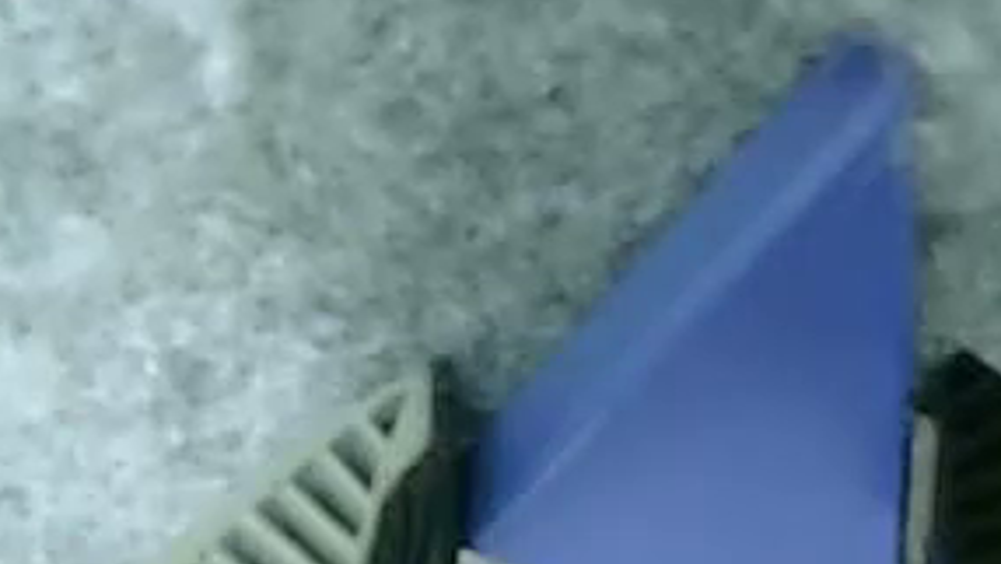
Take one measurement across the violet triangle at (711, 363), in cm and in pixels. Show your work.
True span ≈ 2.6 cm
Endpoints: (552, 359), (912, 370)
Apparent span = √((912 - 552)² + (370 - 359)²) = 360 px
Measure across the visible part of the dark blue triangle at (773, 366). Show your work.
True span ≈ 2.6 cm
Endpoints: (552, 360), (912, 370)
Apparent span = √((912 - 552)² + (370 - 360)²) = 360 px
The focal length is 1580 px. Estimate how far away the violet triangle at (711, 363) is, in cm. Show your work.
Distance = focal length · true span / apparent span = 1580 · 2.6 / 360 = 11.4 cm
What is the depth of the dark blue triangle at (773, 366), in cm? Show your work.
Distance = focal length · true span / apparent span = 1580 · 2.6 / 360 = 11.4 cm
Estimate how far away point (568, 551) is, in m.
0.119
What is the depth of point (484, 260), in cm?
11.0
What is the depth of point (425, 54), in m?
0.099
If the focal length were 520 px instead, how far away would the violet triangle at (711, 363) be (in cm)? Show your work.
Distance = focal length · true span / apparent span = 520 · 2.6 / 360 = 3.8 cm
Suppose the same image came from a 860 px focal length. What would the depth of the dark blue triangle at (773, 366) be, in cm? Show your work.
Distance = focal length · true span / apparent span = 860 · 2.6 / 360 = 6.2 cm
